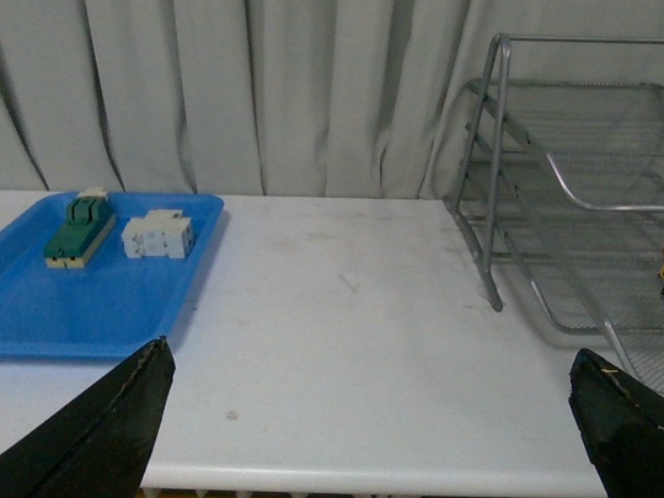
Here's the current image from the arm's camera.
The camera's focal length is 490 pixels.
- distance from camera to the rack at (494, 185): 53.5 cm
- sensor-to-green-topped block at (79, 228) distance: 60.3 cm
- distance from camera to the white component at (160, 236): 58.2 cm
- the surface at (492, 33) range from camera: 60.9 cm
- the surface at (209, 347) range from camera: 47.4 cm
